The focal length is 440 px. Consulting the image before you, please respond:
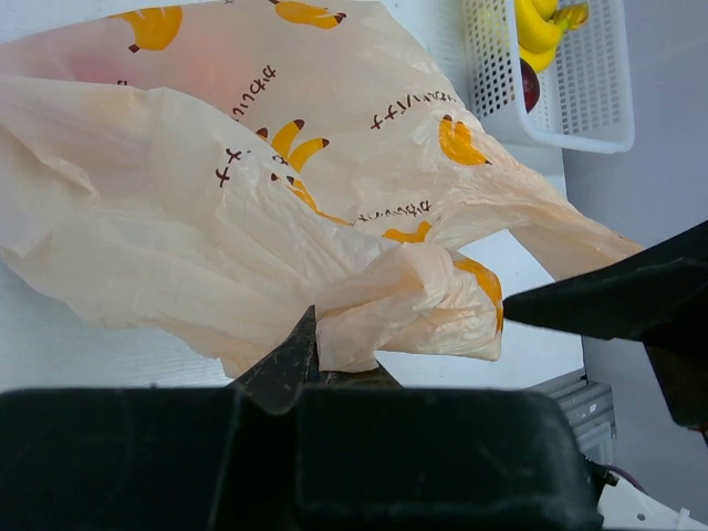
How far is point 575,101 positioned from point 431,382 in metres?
0.496

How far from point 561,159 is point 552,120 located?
0.218 ft

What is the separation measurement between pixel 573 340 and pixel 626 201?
23.3cm

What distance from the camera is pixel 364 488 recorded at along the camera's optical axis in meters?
0.030

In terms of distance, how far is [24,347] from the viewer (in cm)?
32.7

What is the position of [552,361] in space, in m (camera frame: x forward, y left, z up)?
(0.666, -0.319, -0.141)

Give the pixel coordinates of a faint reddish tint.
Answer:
(205, 55)

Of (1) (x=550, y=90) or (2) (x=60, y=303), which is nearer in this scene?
(2) (x=60, y=303)

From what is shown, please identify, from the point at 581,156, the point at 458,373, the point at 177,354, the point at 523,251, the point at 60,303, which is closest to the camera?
the point at 60,303

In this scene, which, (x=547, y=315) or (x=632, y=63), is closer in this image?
(x=547, y=315)

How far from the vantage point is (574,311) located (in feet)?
0.589

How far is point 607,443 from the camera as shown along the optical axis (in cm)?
73.1

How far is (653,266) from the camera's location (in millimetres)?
160

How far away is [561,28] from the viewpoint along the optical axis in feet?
1.992

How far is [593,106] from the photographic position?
0.655 meters

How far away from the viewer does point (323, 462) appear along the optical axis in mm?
31

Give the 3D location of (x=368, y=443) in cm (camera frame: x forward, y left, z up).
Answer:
(3.2, -0.2, -1.3)

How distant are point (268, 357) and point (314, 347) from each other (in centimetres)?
1.2
